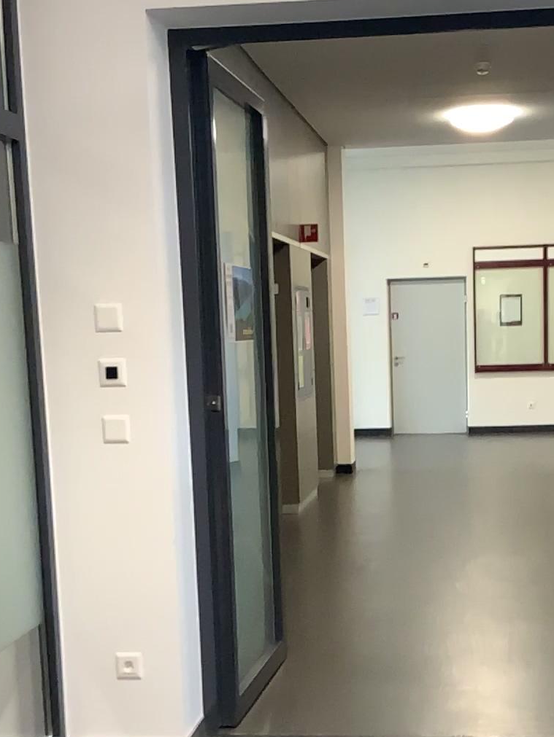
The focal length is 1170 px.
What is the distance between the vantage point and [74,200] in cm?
389

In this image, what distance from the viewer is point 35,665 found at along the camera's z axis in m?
4.00

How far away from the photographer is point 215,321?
13.3 feet

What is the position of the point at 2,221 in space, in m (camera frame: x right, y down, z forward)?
(-0.88, -0.46, 3.92)

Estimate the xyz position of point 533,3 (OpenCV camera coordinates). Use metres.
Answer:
(0.78, -1.10, 3.62)

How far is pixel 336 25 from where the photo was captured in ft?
12.6

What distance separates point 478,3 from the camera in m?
3.64

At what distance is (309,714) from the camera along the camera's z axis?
168 inches

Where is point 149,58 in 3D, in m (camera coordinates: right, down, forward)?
(-0.39, -0.96, 3.80)

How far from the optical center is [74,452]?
393 cm

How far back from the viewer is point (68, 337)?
3.91 metres

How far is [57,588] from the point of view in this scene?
395 cm
